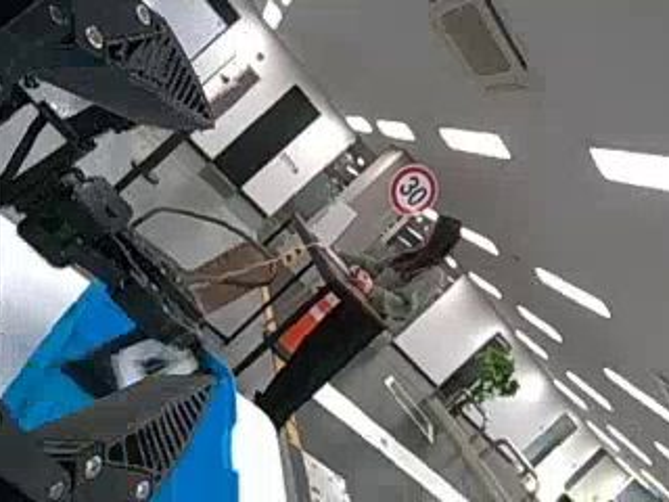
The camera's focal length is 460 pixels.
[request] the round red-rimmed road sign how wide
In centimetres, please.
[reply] approximately 46cm
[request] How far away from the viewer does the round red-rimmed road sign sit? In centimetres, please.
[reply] approximately 415cm
